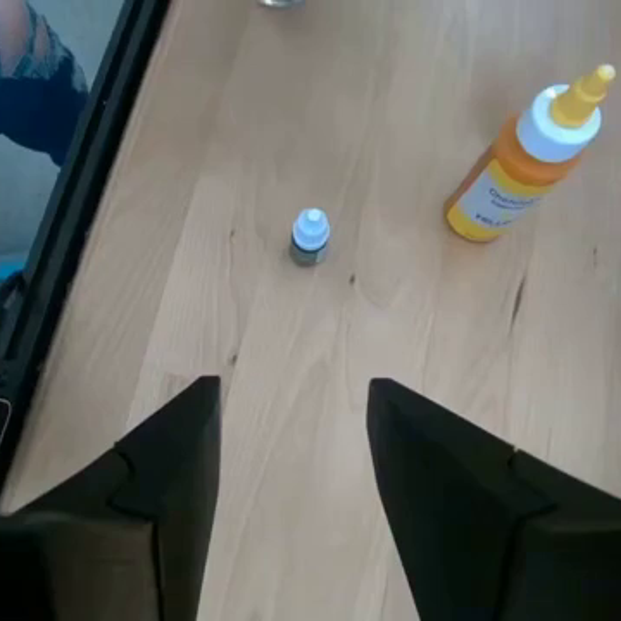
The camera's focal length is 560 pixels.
The gripper needs to line up with the tiny white-capped bottle seen at (309, 226); what side-to-side move does that take? -> right 1.8 centimeters
Along the tool's pointing axis, how far past the tip is the tiny white-capped bottle seen at (309, 226)? -> approx. 16.7 centimeters
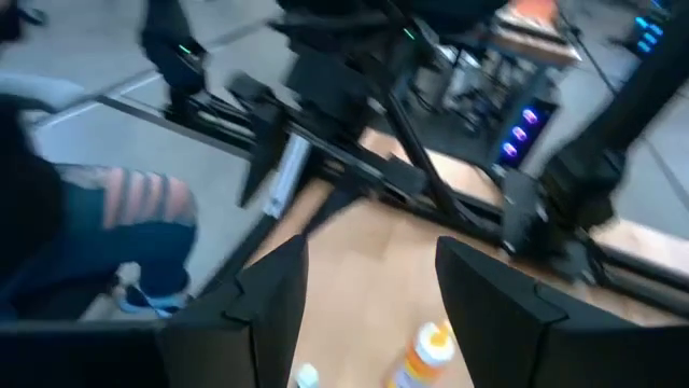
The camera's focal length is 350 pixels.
The gripper needs to line up with the bottle seen at (429, 355); what side-to-side move does that take? -> right 5.8 centimeters
Along the tool's pointing axis, how far past the tip is the bottle seen at (429, 355)? -> approx. 11.7 centimeters
